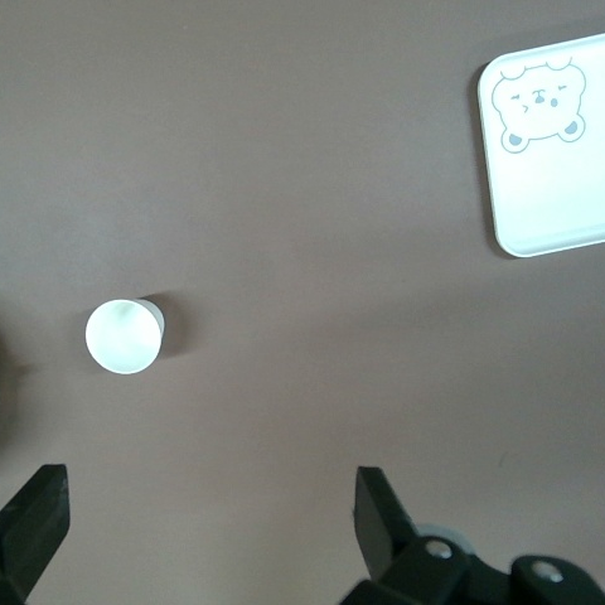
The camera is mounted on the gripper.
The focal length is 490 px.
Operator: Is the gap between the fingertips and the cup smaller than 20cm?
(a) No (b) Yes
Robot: a
